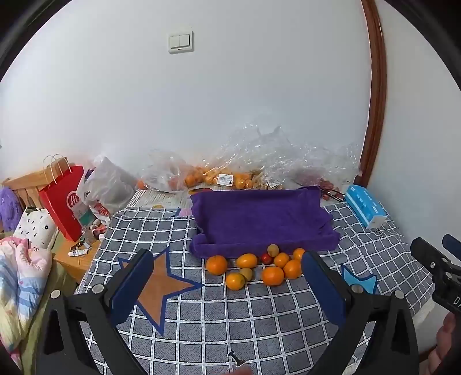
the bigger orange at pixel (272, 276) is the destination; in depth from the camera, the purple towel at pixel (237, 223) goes closer
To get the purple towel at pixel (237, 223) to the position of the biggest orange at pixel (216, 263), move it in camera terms 0.047 m to the left, 0.061 m down and 0.130 m back.
